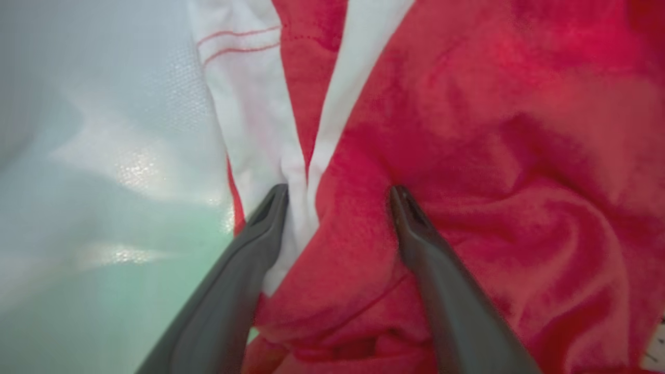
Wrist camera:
I want to know how far the point at (479, 345) is from the camera.
The point at (479, 345) sits about 53 mm away.

does the point at (449, 261) sit closer to the lens than the point at (527, 186) does
Yep.

Which is at a greater distance from the camera, the point at (490, 323) or the point at (565, 190)?
My answer is the point at (565, 190).

What is the distance between the camera and the point at (481, 330)?
Approximately 55 mm.

the depth at the point at (546, 178)?
94 mm.

